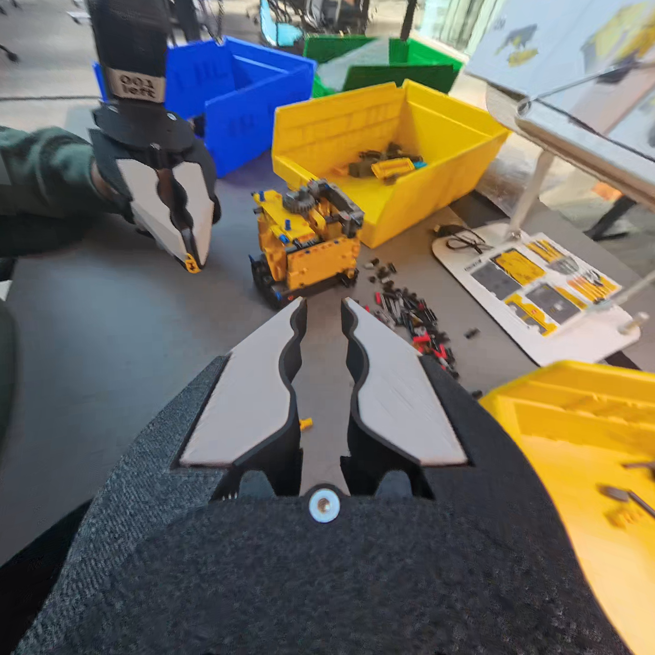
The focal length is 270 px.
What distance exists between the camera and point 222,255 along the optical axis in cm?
34.3

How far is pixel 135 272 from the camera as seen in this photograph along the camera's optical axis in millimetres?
314

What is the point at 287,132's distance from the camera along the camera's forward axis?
1.263ft

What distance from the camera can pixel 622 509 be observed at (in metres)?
0.21

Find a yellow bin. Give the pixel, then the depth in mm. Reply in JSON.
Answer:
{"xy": [319, 124], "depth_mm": 410}

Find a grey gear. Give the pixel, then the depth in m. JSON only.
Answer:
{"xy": [299, 202], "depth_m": 0.238}

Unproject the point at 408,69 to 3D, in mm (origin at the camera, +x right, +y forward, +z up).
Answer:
(160, 543, 510)

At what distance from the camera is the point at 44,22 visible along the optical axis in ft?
10.05

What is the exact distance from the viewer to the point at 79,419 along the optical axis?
0.22 m

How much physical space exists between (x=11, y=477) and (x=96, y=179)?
269 mm

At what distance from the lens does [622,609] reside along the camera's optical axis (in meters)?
0.18

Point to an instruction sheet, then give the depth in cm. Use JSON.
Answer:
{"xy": [538, 283], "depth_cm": 33.9}

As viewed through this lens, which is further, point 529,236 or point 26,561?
point 529,236

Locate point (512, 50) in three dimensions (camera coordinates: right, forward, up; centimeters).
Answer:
(17.6, 26.2, 26.4)

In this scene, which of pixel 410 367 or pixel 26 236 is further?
pixel 26 236

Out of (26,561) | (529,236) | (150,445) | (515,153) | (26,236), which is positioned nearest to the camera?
(150,445)

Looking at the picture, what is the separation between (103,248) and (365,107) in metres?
0.44

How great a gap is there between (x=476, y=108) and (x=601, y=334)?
37.1cm

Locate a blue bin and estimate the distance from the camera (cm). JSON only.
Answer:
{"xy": [248, 92], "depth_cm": 39.4}

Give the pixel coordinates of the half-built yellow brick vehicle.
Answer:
[306,244]

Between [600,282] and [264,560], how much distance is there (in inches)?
20.12

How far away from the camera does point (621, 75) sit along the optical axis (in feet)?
0.66
